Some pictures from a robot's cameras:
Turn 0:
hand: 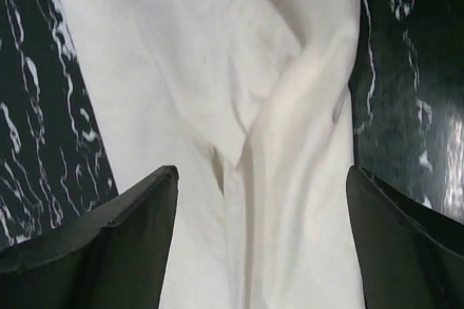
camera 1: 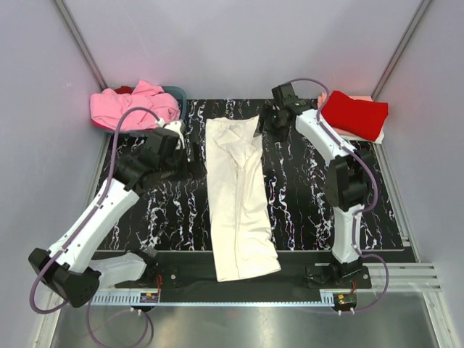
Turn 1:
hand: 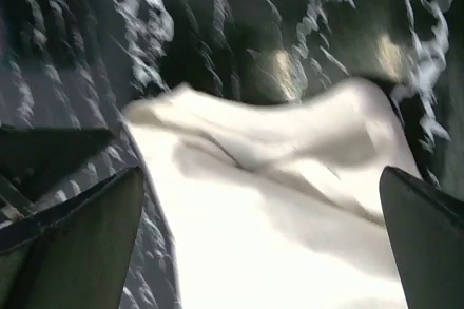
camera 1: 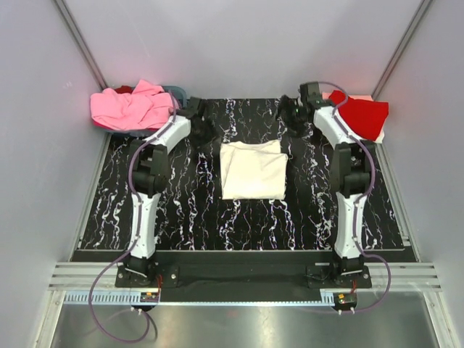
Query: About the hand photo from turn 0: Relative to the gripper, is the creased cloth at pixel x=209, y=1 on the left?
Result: Yes.
